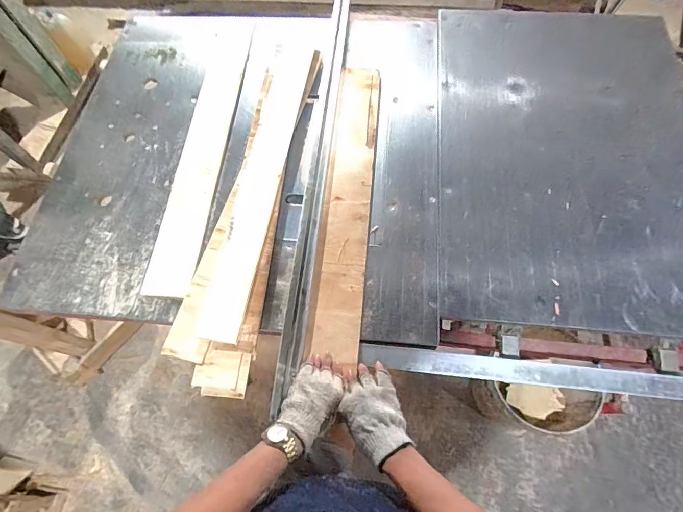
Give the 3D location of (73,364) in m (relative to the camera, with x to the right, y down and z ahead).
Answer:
(-0.831, 0.337, 1.221)

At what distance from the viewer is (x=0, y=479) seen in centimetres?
115.2

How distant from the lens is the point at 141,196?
83.7 cm

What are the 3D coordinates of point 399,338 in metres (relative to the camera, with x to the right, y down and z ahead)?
(0.104, 0.147, 0.702)

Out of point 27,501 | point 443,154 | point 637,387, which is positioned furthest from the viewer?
point 27,501

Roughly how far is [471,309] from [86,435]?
1.320 metres

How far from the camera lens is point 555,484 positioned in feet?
3.809

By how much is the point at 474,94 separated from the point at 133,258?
83.0cm

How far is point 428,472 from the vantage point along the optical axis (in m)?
0.489

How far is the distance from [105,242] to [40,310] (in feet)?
0.565

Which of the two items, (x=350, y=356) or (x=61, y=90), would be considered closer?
(x=350, y=356)

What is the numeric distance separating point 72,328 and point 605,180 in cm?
154.0

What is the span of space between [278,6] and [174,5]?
432 mm

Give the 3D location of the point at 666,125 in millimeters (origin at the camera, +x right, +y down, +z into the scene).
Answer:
(708, -284, 857)

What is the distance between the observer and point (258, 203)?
2.550 feet

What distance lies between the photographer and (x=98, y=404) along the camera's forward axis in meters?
1.320

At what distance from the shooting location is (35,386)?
137.7 cm

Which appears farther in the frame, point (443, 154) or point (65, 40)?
point (65, 40)

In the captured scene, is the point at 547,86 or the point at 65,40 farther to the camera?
the point at 65,40

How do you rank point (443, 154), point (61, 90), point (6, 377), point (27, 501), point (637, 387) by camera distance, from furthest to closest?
point (61, 90) → point (6, 377) → point (27, 501) → point (443, 154) → point (637, 387)

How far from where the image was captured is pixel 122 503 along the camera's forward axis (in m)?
1.214

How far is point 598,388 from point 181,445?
1194mm

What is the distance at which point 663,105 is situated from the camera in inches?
34.84
